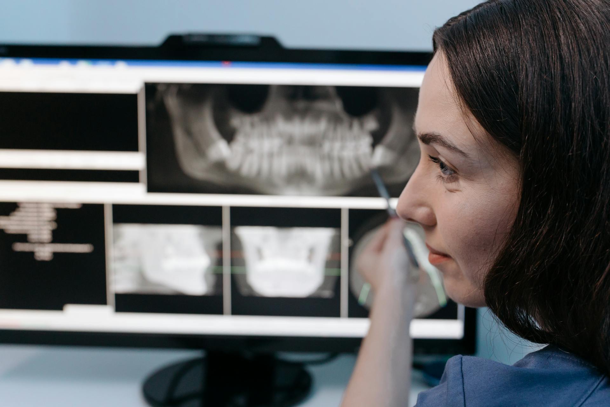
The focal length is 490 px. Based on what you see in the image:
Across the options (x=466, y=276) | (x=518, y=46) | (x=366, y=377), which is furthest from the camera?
(x=366, y=377)

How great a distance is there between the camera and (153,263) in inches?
27.4

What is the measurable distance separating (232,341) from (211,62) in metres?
0.39

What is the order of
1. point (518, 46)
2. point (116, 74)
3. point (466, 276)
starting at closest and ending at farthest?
point (518, 46) → point (466, 276) → point (116, 74)

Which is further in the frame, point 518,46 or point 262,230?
point 262,230

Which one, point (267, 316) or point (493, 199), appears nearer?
point (493, 199)

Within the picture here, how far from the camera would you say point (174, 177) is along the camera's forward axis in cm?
68

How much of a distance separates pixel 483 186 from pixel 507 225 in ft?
0.12

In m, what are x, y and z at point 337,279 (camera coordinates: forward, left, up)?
(0.69, -0.05, -0.11)

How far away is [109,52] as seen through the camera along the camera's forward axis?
647mm

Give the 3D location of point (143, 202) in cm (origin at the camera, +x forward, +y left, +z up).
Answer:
(68, 23, 0)

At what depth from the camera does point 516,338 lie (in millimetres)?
693

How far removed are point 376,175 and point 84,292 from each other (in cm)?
45

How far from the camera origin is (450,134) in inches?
15.0

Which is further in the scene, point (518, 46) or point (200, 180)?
point (200, 180)

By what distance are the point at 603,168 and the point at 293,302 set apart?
45 cm

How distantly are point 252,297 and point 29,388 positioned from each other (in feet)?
1.14

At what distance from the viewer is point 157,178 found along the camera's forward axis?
0.68 meters

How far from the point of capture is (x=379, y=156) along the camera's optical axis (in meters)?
0.67

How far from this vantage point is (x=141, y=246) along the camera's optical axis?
2.27ft

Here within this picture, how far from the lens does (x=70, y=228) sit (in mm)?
683

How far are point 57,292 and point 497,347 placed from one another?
0.66 m

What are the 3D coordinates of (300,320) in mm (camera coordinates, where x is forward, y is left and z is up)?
(695, 7, -166)
